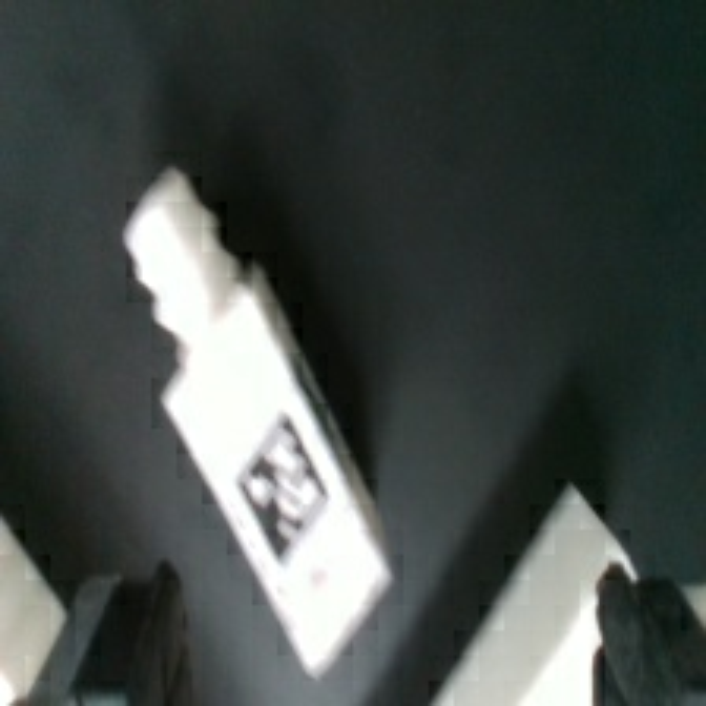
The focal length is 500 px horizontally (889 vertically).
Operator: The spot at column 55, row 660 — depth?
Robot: roughly 6.9 cm
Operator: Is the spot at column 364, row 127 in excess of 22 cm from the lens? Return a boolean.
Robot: false
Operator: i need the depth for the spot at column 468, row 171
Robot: roughly 17.0 cm
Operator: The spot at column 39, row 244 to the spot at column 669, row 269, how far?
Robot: roughly 21.6 cm
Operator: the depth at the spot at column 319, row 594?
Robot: roughly 15.1 cm
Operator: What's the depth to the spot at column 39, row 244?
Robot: roughly 16.0 cm
